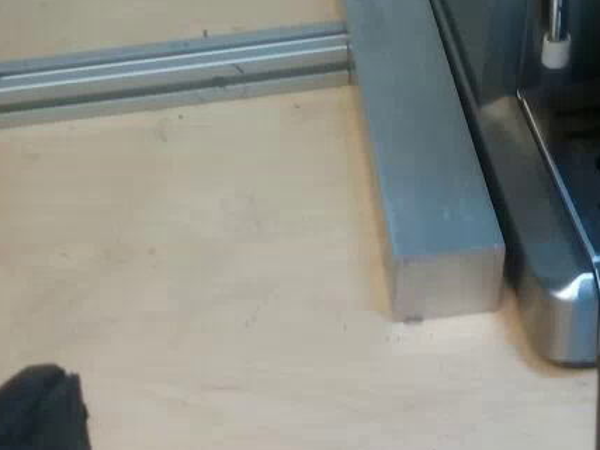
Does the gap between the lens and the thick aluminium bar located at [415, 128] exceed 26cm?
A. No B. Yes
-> B
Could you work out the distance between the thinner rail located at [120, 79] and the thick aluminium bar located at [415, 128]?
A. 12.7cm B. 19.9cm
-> B
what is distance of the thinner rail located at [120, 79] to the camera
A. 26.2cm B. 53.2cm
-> B
